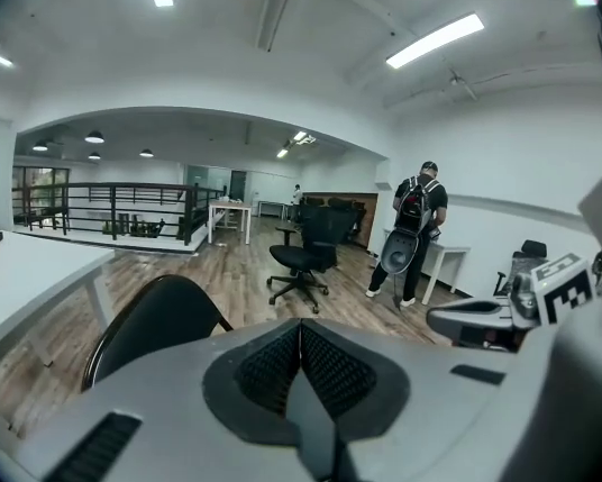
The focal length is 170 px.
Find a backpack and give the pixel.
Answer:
(418,227)

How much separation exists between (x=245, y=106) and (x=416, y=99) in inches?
118.20

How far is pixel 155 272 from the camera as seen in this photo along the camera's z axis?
1582 mm

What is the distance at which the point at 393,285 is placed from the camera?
2238 mm

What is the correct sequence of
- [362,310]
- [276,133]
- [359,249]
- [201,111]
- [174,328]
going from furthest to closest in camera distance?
1. [276,133]
2. [359,249]
3. [201,111]
4. [362,310]
5. [174,328]

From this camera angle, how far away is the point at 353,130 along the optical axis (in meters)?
2.707

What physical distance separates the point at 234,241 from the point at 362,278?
2.492 meters

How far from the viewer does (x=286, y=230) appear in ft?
5.944

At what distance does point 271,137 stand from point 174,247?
14.503 ft

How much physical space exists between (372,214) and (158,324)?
4.246 meters

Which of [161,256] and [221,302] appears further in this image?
[161,256]

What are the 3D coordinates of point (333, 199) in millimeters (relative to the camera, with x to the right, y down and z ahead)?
(381, -492, 1960)

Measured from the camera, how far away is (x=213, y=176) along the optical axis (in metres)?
4.828

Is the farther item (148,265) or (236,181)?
(236,181)

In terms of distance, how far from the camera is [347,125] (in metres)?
2.642

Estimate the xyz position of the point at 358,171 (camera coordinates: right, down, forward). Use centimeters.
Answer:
(159.1, -190.3, 432.3)

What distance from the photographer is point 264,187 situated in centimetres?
537.9

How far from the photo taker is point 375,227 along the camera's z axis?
3.666m
